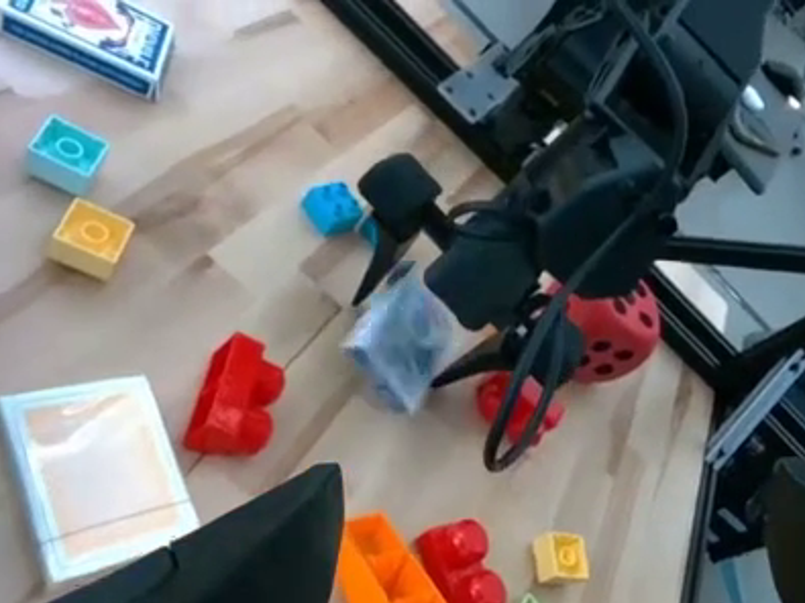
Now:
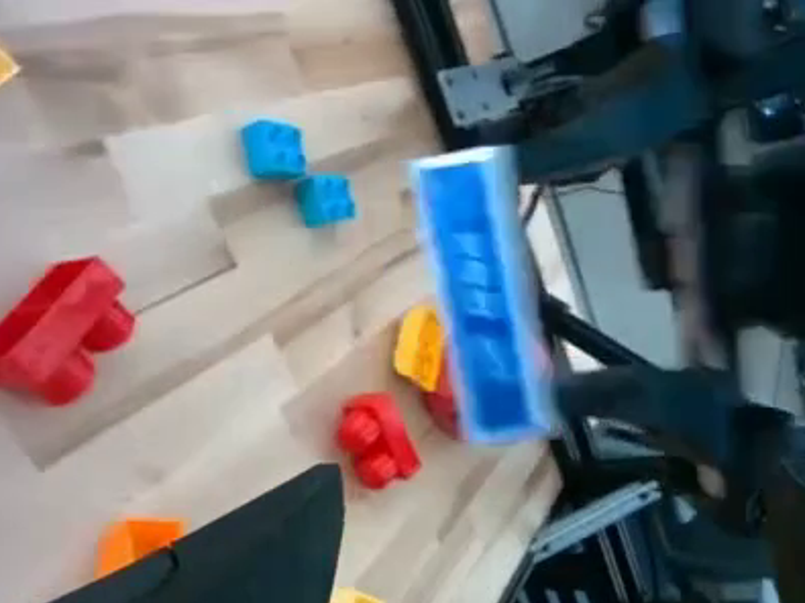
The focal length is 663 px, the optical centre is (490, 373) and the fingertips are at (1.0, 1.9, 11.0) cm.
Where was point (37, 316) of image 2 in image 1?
[215, 390]
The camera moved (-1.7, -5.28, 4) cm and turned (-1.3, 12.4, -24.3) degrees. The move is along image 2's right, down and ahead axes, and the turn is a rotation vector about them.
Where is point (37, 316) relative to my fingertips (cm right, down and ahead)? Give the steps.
In image 1: (215, 390)
Lens distortion: small
Corrected for the turn = (215, 390) rotated by (1.3, -12.4, 24.3) degrees = (55, 215)
Shift in y = 215 - 316 = -101 px
Pixels from centre = 215 - 373 = -158 px
Depth = (focal length × move down - pixels from centre × move ahead) / shift = (663 × (-5.28) - (-158) × 4) / (-101) = (-3500.64 - (-632)) / (-101) = -2868.64 / (-101) = 28.4 cm
Right of the camera ≈ -19.7 cm
Down from the camera ≈ -2.4 cm
Offset = (right, down, depth) - fingertips = (-19.7, -2.4, 28.4) - (1.0, 1.9, 11.0) = (-20.7, -4.3, 17.4) cm
Between the fingers? no
